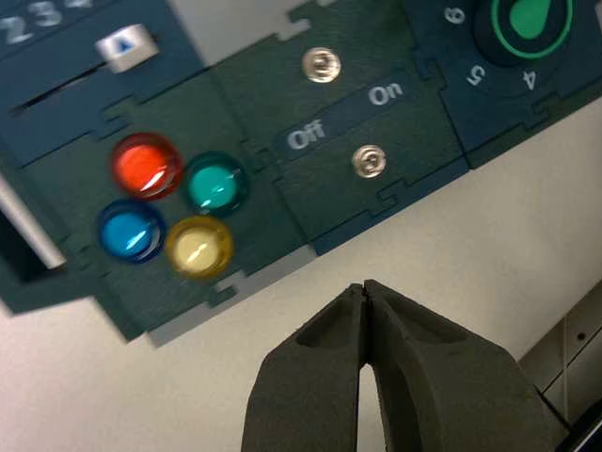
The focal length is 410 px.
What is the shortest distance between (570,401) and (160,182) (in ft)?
1.688

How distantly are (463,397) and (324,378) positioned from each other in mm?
25

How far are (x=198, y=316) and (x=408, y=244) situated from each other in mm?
172

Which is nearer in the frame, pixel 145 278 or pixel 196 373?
pixel 145 278

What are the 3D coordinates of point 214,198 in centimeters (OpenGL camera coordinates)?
(-4.2, 1.4, -20.5)

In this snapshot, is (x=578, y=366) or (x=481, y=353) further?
(x=578, y=366)

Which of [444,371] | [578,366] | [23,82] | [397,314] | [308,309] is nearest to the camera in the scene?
[444,371]

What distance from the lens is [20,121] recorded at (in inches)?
7.81

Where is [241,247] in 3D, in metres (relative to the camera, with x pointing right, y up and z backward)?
(-0.031, -0.011, -0.221)

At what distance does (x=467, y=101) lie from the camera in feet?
0.704

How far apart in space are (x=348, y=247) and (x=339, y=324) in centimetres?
21.6

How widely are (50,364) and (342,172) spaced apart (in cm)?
26.2

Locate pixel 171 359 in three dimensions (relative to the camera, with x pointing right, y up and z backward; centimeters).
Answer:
(-9.8, -10.2, -32.0)

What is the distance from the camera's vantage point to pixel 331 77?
0.677 ft

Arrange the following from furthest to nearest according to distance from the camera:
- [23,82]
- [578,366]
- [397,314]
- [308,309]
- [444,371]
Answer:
[578,366] → [308,309] → [23,82] → [397,314] → [444,371]

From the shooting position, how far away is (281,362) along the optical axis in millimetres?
81

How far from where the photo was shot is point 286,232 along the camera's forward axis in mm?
221

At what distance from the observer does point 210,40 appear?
0.654 feet

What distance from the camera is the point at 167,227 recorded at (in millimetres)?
215

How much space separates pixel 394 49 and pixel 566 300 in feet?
0.931

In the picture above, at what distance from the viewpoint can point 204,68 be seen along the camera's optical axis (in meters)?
0.201

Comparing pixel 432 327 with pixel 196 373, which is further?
pixel 196 373

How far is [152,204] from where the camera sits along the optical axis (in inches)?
8.35
